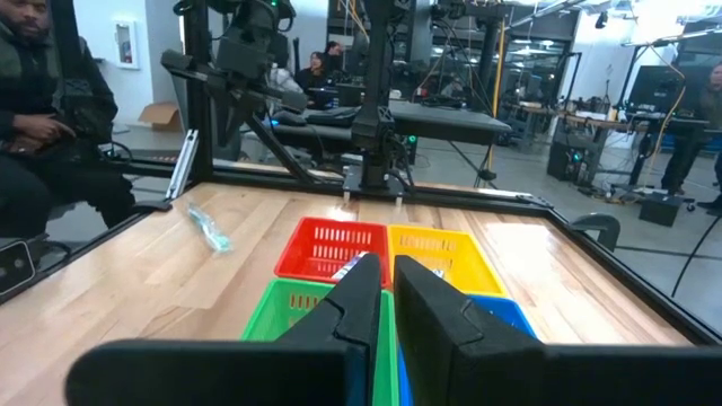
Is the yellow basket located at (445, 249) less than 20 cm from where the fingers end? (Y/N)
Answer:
N
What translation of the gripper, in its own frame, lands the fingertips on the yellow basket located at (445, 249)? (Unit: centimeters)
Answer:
right: 10.4 cm, down: 17.0 cm, forward: 34.1 cm
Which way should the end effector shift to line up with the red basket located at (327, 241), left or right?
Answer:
left
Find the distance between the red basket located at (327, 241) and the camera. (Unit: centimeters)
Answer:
48.9 cm
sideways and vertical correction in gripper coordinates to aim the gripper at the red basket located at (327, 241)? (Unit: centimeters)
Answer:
left: 5.3 cm, down: 16.0 cm
